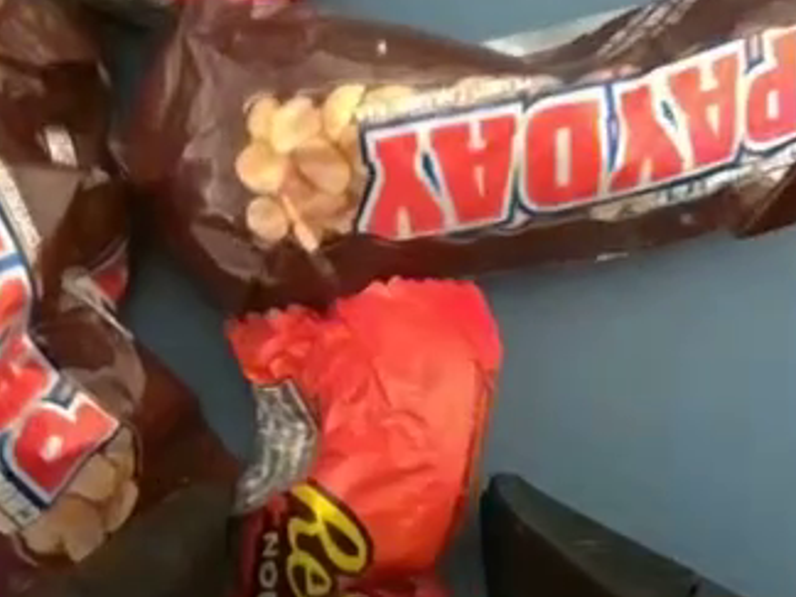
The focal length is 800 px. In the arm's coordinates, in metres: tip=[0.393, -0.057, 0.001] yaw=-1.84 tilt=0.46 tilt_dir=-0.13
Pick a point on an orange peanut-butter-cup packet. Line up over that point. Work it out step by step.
Orange peanut-butter-cup packet: pixel (337, 529)
Where the gripper would land: (359, 508)
Error right in the picture ≈ -0.003 m
Error up in the picture ≈ -0.001 m
Picture right, in the arm's axes = (cos(yaw), sin(yaw)) = (cos(-1.84), sin(-1.84)) = (-0.266, -0.964)
Picture up, in the arm's axes = (-sin(yaw), cos(yaw)) = (0.964, -0.266)
Move = error right × picture right + error up × picture up = -0.003 × (-0.266, -0.964) + (-0.001) × (0.964, -0.266) = (0.000, 0.003) m
Goal = tip + move = (0.393, -0.057) + (0.000, 0.003) = (0.393, -0.054) m
Length of the move = √(0.000² + 0.003²) = 0.003 m
Lined up before the move (within 0.02 m)? 0.003 < 0.02, so yes
